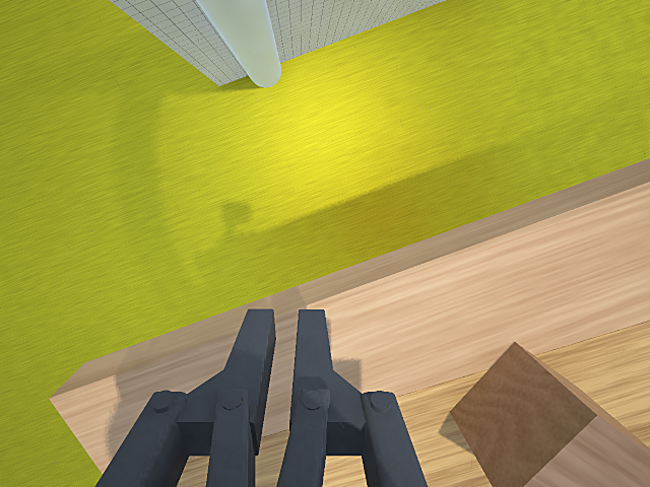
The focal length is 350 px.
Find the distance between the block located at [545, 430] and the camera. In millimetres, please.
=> Roughly 121 millimetres.
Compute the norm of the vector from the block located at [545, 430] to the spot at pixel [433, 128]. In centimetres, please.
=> Somewhere around 100.1 centimetres.
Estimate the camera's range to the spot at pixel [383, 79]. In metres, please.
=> It's 0.963 metres away.
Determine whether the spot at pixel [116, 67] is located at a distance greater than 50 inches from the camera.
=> no
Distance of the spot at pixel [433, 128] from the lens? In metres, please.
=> Depth: 1.006 metres.
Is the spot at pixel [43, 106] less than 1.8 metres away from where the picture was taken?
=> yes
